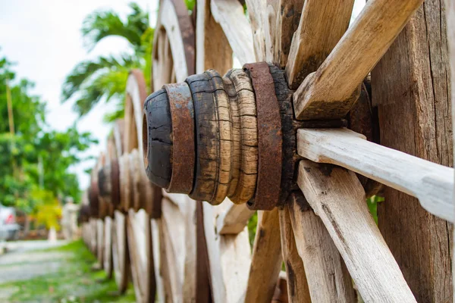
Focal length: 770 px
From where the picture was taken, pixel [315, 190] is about 1162 millimetres away.
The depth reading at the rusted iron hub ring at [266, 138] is 1187 millimetres.
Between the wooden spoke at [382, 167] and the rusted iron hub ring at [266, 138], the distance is 214 millimetres.
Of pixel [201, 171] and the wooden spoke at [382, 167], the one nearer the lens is the wooden spoke at [382, 167].
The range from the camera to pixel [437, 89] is 1154 millimetres.
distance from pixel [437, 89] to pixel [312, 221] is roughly 278 millimetres
